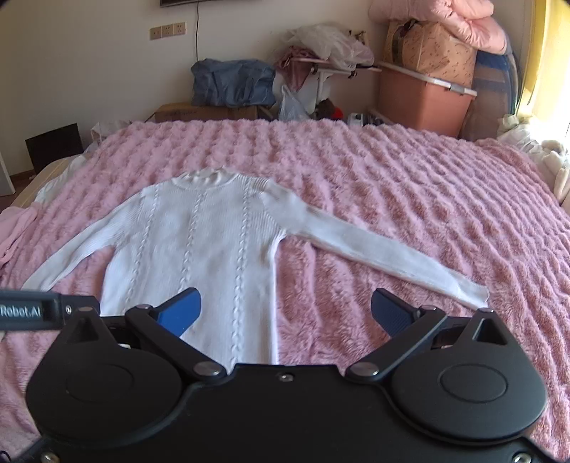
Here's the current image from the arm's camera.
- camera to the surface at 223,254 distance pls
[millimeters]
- 448 millimeters
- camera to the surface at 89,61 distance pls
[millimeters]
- 1239 millimeters
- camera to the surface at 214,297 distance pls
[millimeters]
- 385 millimeters
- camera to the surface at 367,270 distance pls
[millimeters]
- 440 millimeters
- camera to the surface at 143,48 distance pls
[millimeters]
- 1314 millimeters
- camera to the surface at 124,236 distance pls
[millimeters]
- 465 millimeters
